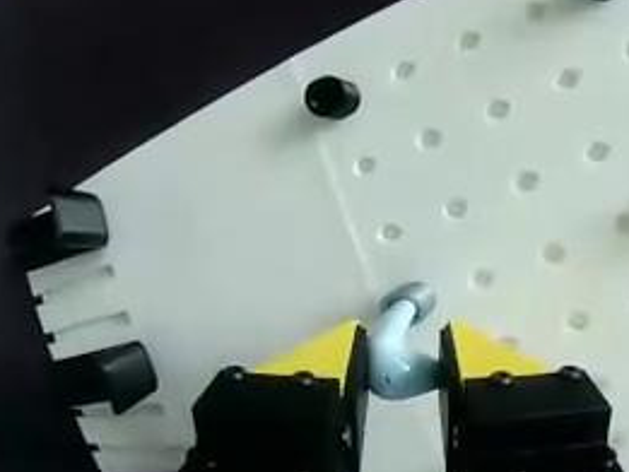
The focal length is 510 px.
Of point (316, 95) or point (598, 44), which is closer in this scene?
point (598, 44)

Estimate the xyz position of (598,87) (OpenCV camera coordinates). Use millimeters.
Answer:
(71, -36, 110)

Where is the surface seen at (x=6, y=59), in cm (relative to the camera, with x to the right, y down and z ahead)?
(-19.2, -9.3, 25.4)

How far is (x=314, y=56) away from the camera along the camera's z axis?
148 millimetres

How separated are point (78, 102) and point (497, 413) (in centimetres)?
21.6

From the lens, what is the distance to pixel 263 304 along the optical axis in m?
0.166

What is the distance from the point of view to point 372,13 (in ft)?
0.468

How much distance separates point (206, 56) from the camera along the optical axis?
175 millimetres

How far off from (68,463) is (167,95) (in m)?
0.234

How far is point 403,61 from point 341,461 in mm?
104

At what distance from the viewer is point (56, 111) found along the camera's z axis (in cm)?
22.6

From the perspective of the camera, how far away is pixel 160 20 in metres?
0.186

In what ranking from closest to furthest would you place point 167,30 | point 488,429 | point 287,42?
point 488,429, point 287,42, point 167,30

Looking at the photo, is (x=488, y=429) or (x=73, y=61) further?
(x=73, y=61)

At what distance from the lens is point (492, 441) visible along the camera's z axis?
0.245 ft

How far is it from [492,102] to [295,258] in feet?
0.247

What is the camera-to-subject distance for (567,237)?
0.119m

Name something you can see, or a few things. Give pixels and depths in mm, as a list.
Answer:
- small grey-white earbud (401, 311): 129 mm
- board (519, 128): 121 mm
